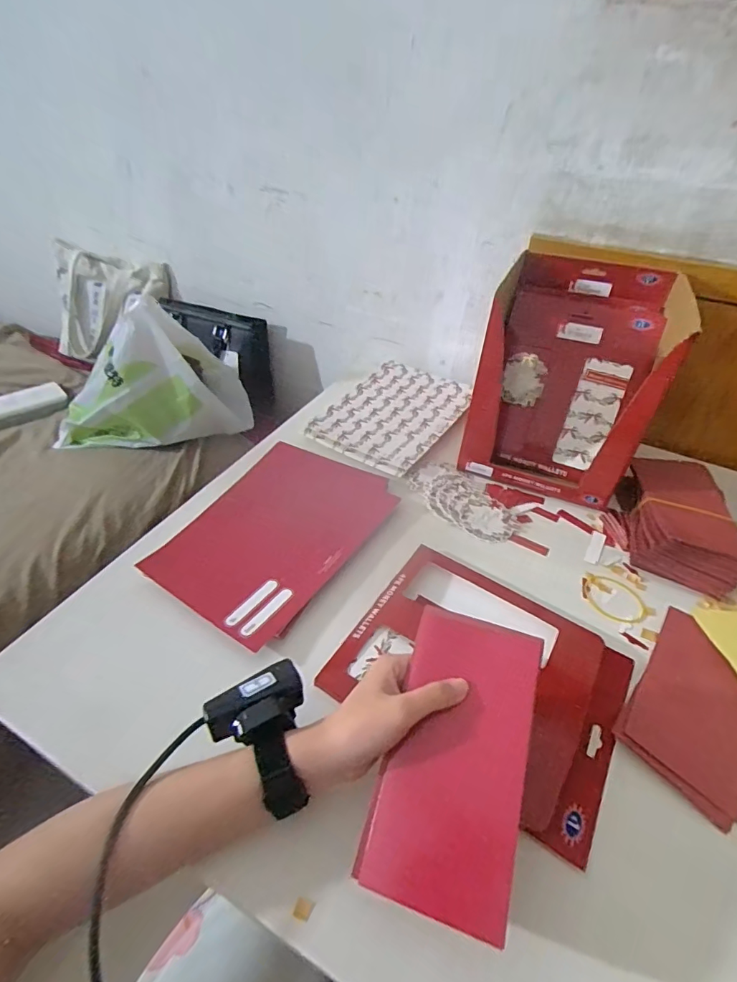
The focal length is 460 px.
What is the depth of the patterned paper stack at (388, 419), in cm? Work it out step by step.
Endpoints: (305, 434), (471, 392)
Real size ≈ 27.7 cm
Size in the image = sqrt((471 - 305)^2 + (434 - 392)^2) = 171 px
Depth = focal length * real size / size in the image = 460 * 27.7 / 171 = 74.5 cm
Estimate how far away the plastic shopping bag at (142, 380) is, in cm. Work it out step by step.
Endpoints: (60, 424), (254, 423)
Real size ≈ 33.6 cm
Size in the image = sqrt((254 - 60)^2 + (424 - 423)^2) = 194 px
Depth = focal length * real size / size in the image = 460 * 33.6 / 194 = 79.7 cm
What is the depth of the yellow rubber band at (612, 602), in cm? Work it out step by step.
Endpoints: (581, 581), (650, 615)
Real size ≈ 8.4 cm
Size in the image = sqrt((650 - 581)^2 + (615 - 581)^2) = 77 px
Depth = focal length * real size / size in the image = 460 * 8.4 / 77 = 50.2 cm
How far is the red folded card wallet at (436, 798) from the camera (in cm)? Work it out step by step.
Endpoints: (503, 627), (425, 917)
Real size ≈ 20.3 cm
Size in the image = sqrt((503 - 425)^2 + (917 - 627)^2) = 300 px
Depth = focal length * real size / size in the image = 460 * 20.3 / 300 = 31.1 cm
